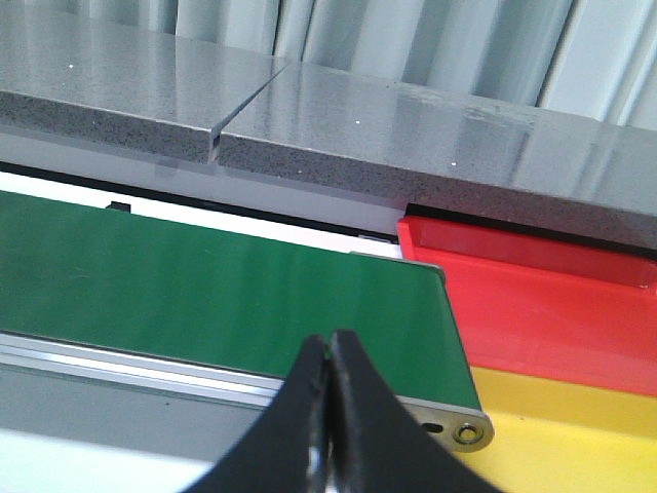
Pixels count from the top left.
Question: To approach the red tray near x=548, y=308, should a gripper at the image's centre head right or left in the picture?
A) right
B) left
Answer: A) right

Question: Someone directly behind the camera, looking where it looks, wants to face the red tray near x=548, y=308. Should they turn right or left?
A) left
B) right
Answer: B) right

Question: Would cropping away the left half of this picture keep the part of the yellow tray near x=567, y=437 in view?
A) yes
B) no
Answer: A) yes

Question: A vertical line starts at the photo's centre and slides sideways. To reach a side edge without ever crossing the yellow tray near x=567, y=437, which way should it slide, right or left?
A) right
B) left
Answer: B) left

